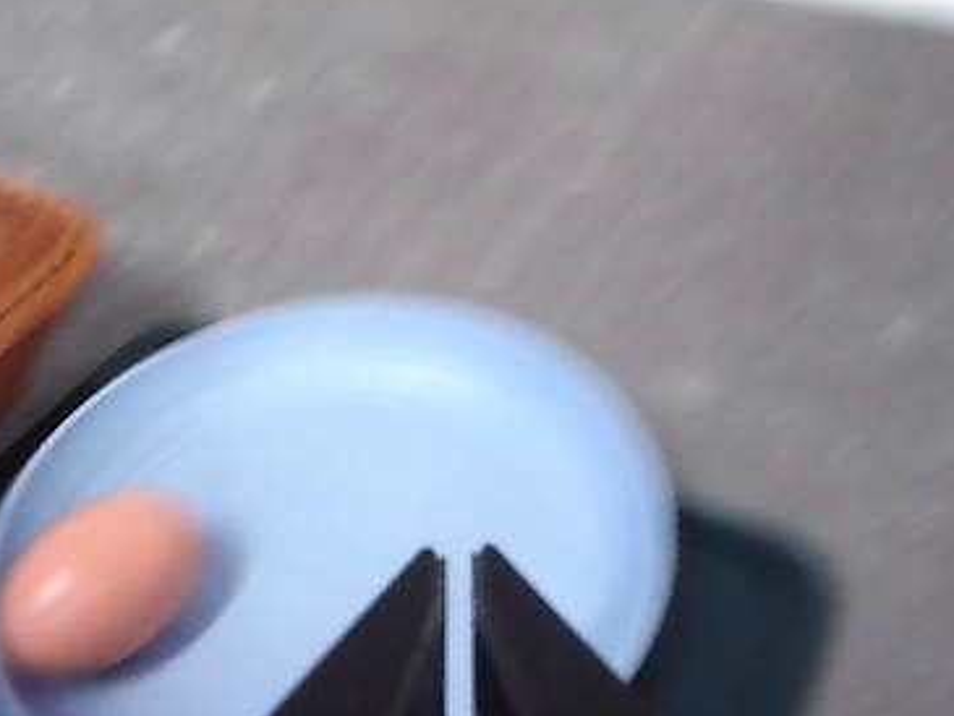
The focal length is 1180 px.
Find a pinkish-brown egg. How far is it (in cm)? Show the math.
Location: (108, 576)
Edge pixels: (2, 656), (190, 515)
Size in the image = √((190 - 2)² + (656 - 515)²) = 235 px
Real size ≈ 6.2 cm
Depth = focal length × real size / size in the image = 1180 × 6.2 / 235 = 31.1 cm
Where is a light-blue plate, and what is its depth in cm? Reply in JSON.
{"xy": [346, 432], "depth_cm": 40.8}
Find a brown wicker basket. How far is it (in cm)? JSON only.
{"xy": [32, 257], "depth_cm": 41.4}
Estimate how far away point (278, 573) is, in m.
0.366
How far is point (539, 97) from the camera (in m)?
0.611
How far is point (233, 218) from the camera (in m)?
0.527
